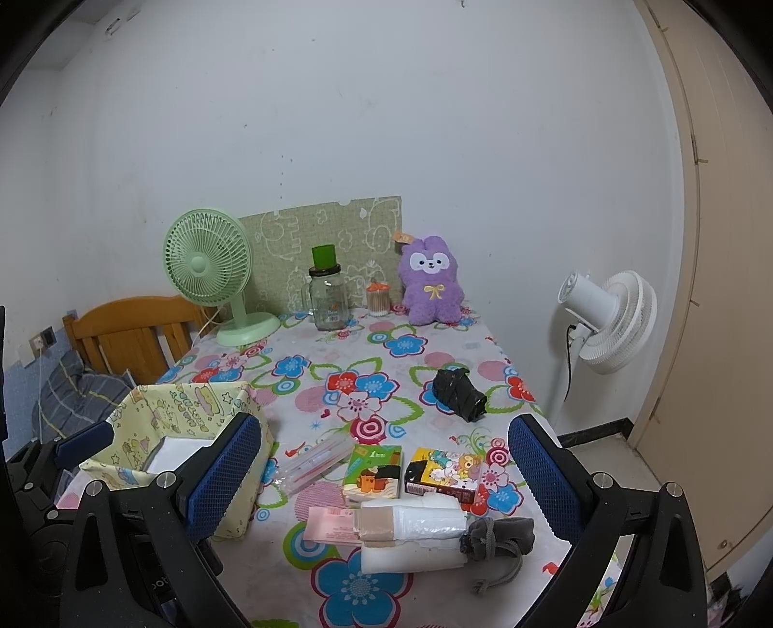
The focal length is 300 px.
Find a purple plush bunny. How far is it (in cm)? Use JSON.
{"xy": [433, 283], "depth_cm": 64.4}
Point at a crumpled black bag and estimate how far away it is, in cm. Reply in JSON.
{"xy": [457, 392], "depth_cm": 38.1}
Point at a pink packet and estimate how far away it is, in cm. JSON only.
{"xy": [331, 524], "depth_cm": 23.6}
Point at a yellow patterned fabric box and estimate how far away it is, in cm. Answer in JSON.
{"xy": [189, 411], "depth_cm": 31.9}
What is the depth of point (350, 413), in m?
0.406
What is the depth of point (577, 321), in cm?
68.9
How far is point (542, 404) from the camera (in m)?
0.942
